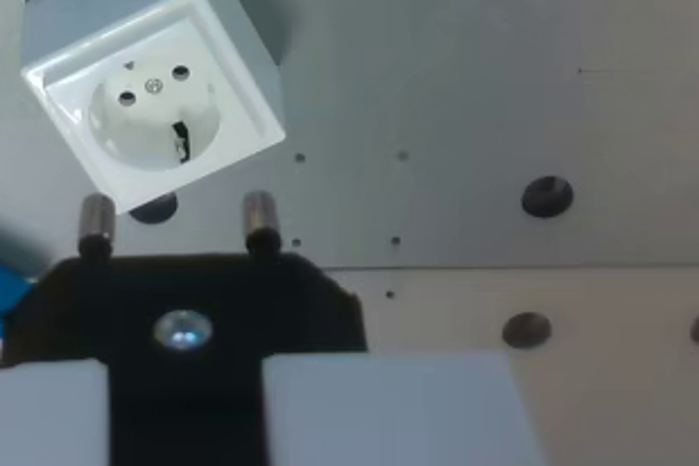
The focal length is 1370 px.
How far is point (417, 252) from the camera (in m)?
0.498
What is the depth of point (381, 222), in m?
0.492
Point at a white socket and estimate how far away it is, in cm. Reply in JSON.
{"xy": [150, 68], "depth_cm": 42.1}
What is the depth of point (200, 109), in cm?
42.6
